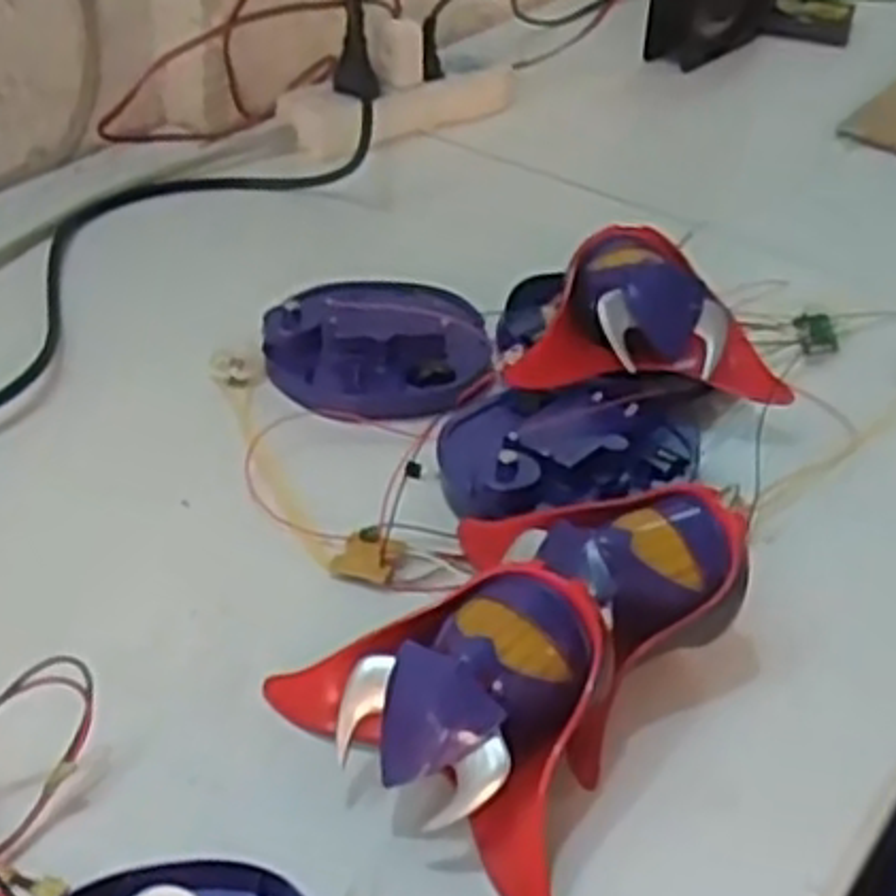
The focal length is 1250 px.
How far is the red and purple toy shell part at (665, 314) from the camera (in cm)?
58.9
